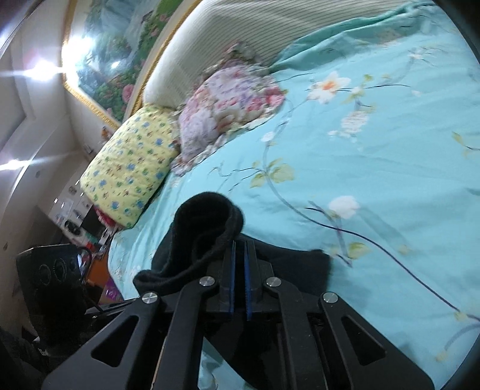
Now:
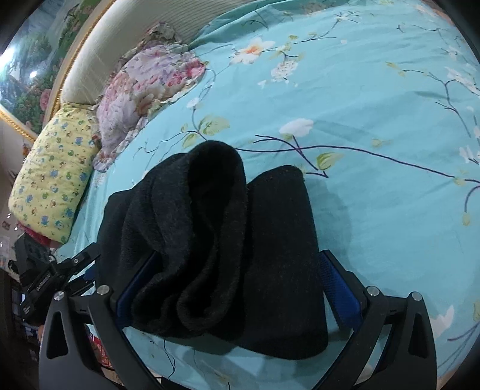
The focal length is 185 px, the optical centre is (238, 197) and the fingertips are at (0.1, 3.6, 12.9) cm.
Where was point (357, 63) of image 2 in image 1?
[424, 130]
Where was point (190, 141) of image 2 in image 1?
[258, 181]
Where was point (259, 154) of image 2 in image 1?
[307, 222]
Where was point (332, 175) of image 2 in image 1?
[355, 267]
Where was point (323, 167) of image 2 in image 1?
[351, 256]
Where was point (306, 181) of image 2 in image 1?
[334, 262]
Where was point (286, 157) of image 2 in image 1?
[327, 233]
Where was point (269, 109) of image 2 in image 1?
[330, 171]
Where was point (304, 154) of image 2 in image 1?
[341, 237]
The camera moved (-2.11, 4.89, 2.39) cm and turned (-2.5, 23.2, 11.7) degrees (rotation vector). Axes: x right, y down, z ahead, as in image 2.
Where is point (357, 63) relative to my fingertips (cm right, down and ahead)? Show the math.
Match in image 1: (424, 130)
Lens distortion: too large to triangulate
Depth by eye: about 13.3 cm
Right of the camera: about 13.5 cm
Down from the camera: about -15.2 cm
From the fingertips = (right, down, depth) - fingertips = (13.5, -15.2, 13.3) - (0.1, 3.6, 12.9) = (13.4, -18.8, 0.4) cm
Between the fingers? no
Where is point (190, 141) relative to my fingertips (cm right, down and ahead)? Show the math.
Match in image 1: (258, 181)
Lens distortion: too large to triangulate
Depth by eye: about 25.0 cm
Right of the camera: about -6.8 cm
Down from the camera: about -8.0 cm
From the fingertips = (right, down, depth) - fingertips = (-6.8, -8.0, 25.0) - (0.1, 3.6, 12.9) = (-6.9, -11.6, 12.1) cm
Between the fingers? no
